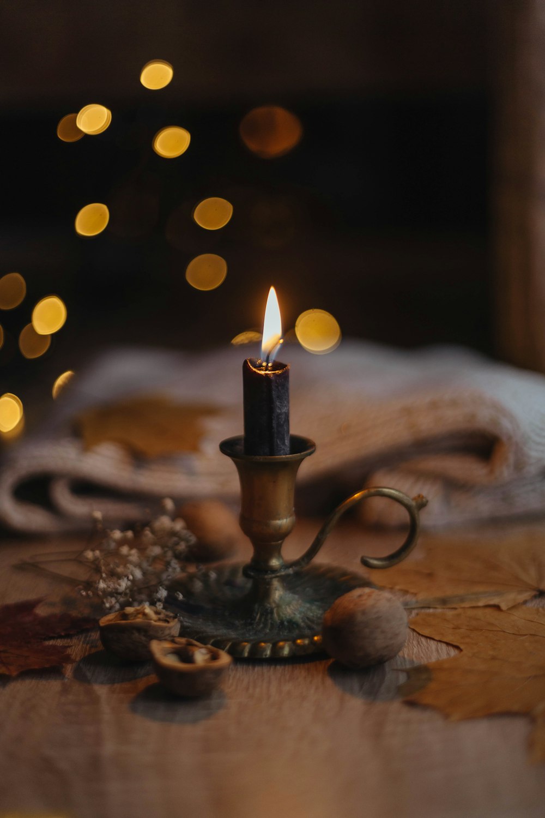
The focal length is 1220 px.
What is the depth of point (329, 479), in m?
0.719
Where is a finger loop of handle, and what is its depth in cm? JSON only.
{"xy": [352, 501], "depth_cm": 54.0}
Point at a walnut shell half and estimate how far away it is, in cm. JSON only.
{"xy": [189, 666], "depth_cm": 49.2}
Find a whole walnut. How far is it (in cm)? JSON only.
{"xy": [364, 627], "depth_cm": 50.6}
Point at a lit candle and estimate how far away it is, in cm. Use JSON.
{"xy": [267, 392], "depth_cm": 53.1}
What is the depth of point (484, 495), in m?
0.697
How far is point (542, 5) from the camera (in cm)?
79.1
